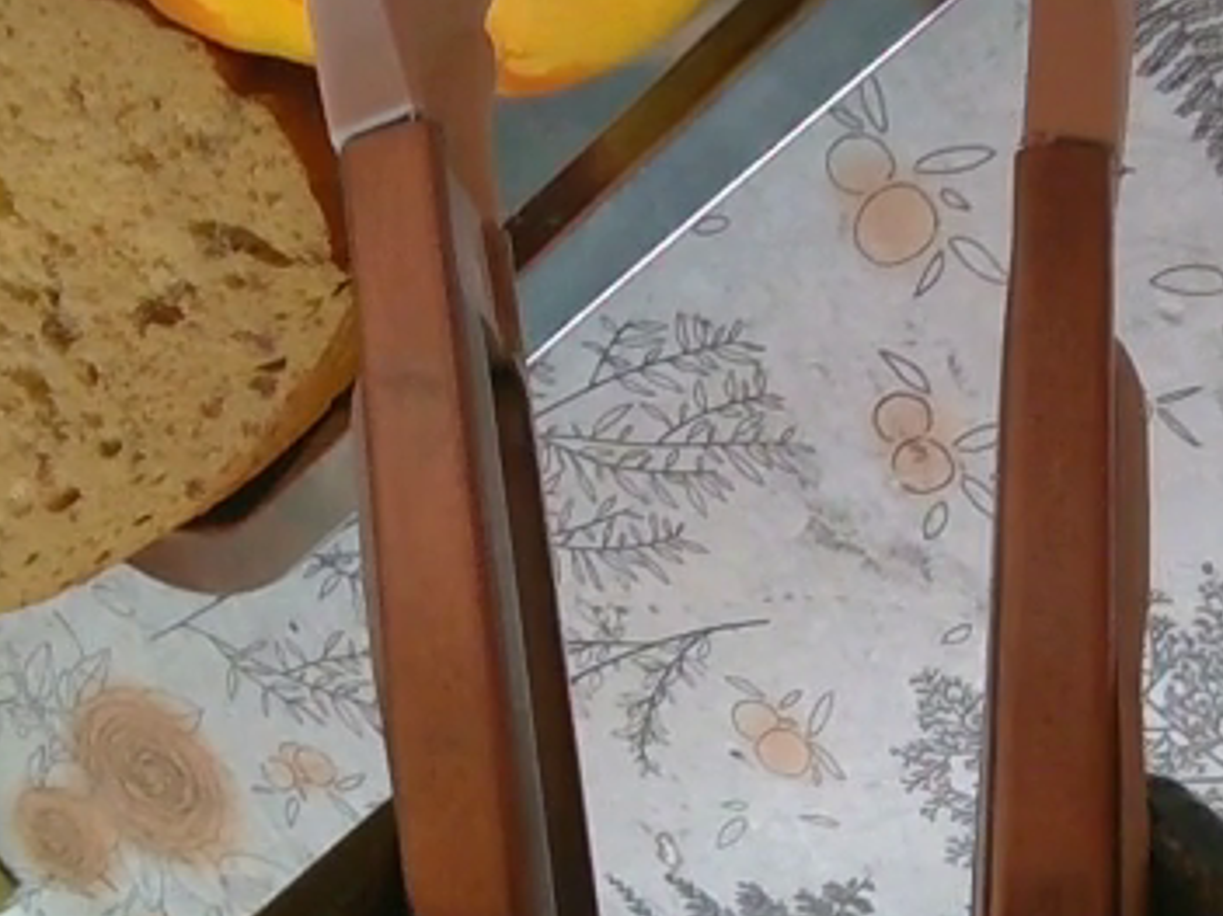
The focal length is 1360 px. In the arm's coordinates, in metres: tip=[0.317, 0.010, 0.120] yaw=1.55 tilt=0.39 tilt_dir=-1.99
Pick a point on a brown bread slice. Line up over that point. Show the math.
Brown bread slice: pixel (64, 297)
Spot straight below the gripper: (782, 849)
Offset right in the picture ≈ -0.150 m
Offset up in the picture ≈ 0.011 m
Picture right, in the arm's axes = (cos(yaw), sin(yaw)) = (cos(1.55), sin(1.55)) = (0.021, 1.000)
Picture up, in the arm's axes = (-sin(yaw), cos(yaw)) = (-1.000, 0.021)
Move = offset right * picture right + offset up * picture up = -0.150 * (0.021, 1.000) + 0.011 * (-1.000, 0.021) = (-0.014, -0.150) m
Target = tip + move = (0.317, 0.010) + (-0.014, -0.150) = (0.303, -0.140) m
Distance to move = sqrt((-0.014)^2 + (-0.150)^2) = 0.151 m
Lined up before moving (within 0.02 m)? 0.151 >= 0.02, so no
